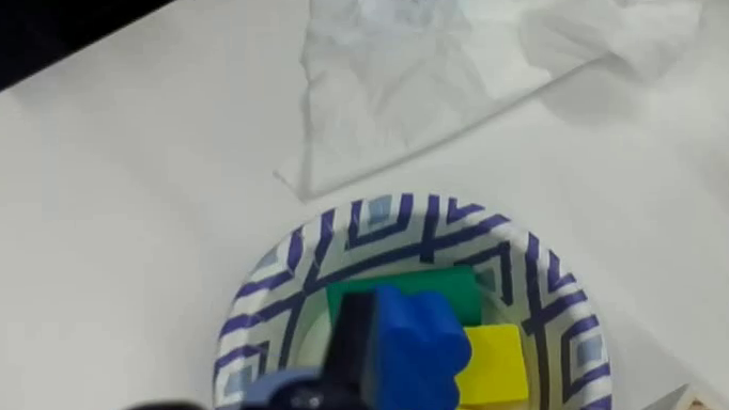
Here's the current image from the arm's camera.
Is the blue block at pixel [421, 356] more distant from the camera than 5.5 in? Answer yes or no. Yes.
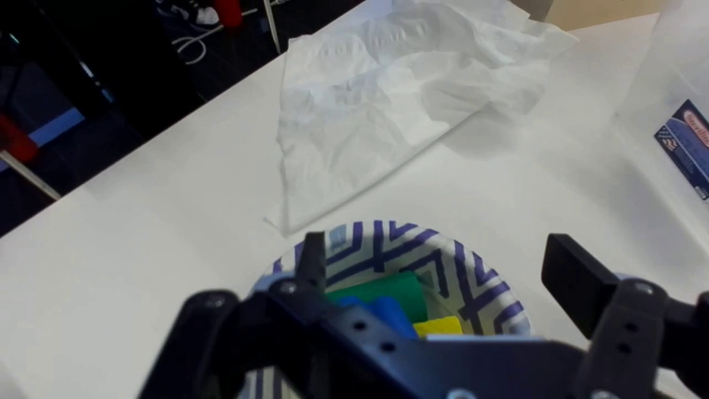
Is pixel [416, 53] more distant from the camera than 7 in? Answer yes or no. Yes.
